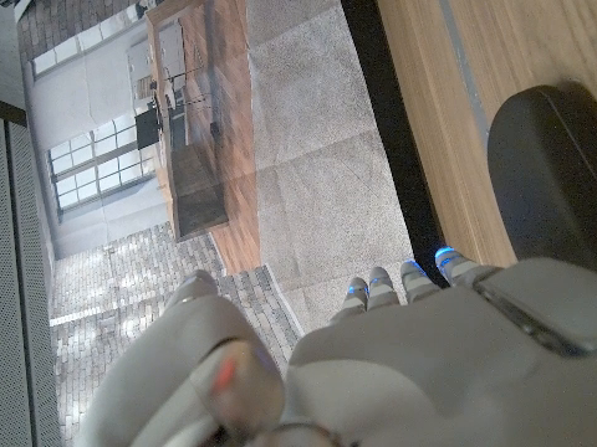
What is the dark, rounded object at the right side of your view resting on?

It is resting on a wood-grain surface.

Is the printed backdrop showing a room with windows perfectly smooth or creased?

Creased, with visible fold lines

How far would I have to move to get from the spot at pixel (235, 108) to the spot at pixel (566, 186) in a straight line?

545 mm

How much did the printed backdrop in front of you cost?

Can't tell from the photo

Check whether the spot at pixel (26, 416) lies at a greater depth than the spot at pixel (235, 108).

Yes

For the spot at pixel (111, 343) and the spot at pixel (566, 186), how much farther from the camera is the first?

454 mm

Estimate depth: the spot at pixel (588, 87).

133 mm

